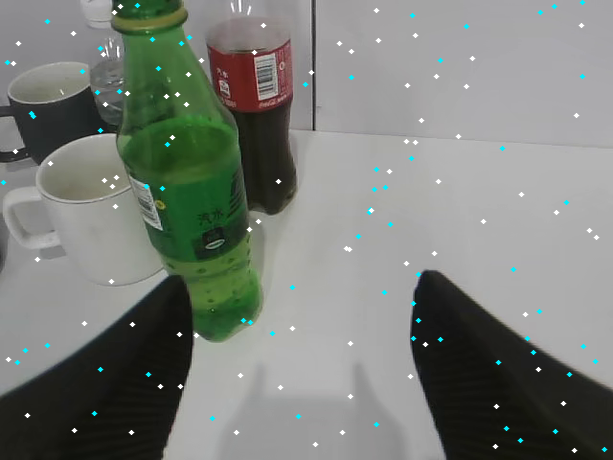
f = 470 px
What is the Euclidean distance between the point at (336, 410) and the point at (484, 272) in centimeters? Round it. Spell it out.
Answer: sixteen centimetres
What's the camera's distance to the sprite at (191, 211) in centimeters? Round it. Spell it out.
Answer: twenty-two centimetres
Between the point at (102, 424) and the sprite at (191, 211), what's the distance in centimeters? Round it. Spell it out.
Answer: sixteen centimetres
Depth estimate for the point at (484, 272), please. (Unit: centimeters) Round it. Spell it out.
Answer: thirty-seven centimetres
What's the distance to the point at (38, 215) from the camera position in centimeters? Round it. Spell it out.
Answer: thirty-eight centimetres
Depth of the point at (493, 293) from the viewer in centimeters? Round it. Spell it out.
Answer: thirty-five centimetres
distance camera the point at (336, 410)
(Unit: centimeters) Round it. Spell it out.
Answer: twenty-nine centimetres
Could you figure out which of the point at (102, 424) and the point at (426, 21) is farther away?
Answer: the point at (426, 21)
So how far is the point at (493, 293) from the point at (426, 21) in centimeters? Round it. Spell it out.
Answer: twenty-four centimetres
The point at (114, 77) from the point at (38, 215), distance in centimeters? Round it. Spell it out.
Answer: thirteen centimetres
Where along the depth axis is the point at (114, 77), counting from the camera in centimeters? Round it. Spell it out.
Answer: thirty-five centimetres
